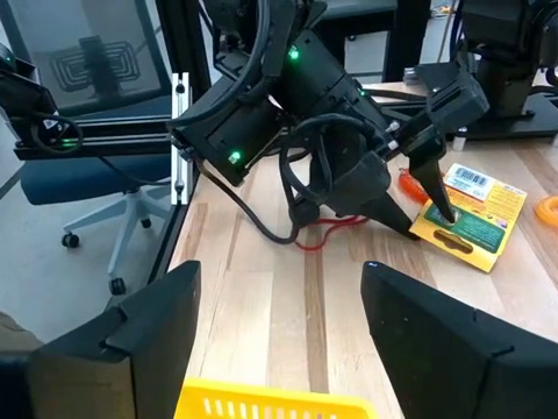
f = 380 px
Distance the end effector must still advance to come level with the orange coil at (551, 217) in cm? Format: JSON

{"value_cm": 21.7}

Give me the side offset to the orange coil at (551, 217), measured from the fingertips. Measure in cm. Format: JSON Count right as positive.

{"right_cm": 26.4}

